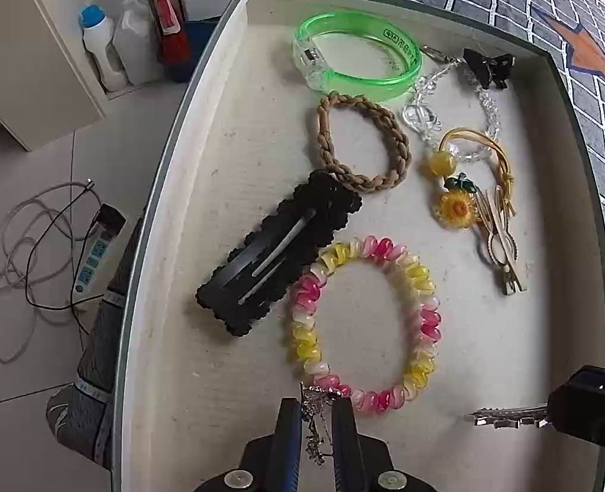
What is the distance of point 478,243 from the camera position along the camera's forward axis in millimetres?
166

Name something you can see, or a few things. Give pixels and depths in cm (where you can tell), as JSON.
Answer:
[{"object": "thin silver chain", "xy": [313, 431]}, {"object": "tray", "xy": [217, 107], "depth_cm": 19.0}]

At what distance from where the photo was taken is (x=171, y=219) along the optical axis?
0.15m

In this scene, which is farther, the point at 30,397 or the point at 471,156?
the point at 30,397

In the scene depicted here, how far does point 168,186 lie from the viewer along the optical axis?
0.473ft

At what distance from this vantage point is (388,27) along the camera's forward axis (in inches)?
8.03

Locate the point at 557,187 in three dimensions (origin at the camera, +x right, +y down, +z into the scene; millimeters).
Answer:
(150, -43, 178)

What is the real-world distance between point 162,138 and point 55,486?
0.87m

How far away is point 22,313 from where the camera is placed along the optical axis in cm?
68.2

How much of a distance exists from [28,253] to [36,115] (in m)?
0.37

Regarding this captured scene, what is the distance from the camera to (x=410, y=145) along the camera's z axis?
18.2 centimetres

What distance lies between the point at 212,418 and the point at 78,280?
0.72 metres

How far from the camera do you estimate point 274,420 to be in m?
0.14

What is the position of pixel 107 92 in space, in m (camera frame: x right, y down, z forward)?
(-0.564, -0.476, 0.901)

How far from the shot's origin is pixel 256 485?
70 millimetres

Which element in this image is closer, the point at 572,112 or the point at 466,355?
the point at 466,355

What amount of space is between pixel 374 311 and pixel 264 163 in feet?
0.29

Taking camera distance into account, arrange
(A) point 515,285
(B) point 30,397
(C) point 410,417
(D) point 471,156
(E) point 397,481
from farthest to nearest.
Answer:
1. (B) point 30,397
2. (D) point 471,156
3. (A) point 515,285
4. (C) point 410,417
5. (E) point 397,481
